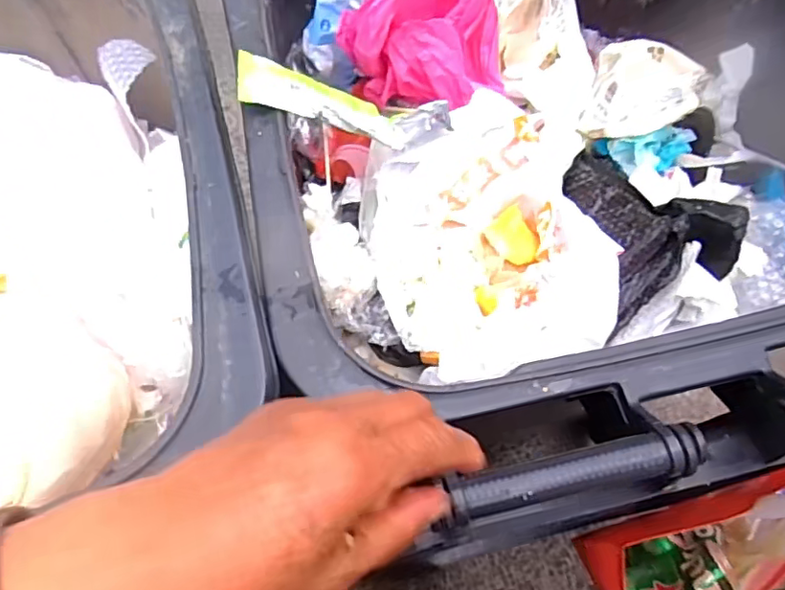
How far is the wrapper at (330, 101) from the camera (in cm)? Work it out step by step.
Edge pixels: (237, 74), (394, 126)
Real size ≈ 14.9 cm
Size in the image = √((394 − 237)² + (126 − 74)²) = 165 px
Focal length ≈ 580 px
Distance from the camera = focal length × real size / size in the image = 580 × 14.9 / 165 = 52.4 cm
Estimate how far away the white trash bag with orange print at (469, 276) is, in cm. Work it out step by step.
Edge pixels: (478, 90), (572, 354)
Real size ≈ 27.4 cm
Size in the image = √((572 − 478)² + (354 − 90)²) = 280 px
Distance from the camera = focal length × real size / size in the image = 580 × 27.4 / 280 = 56.8 cm
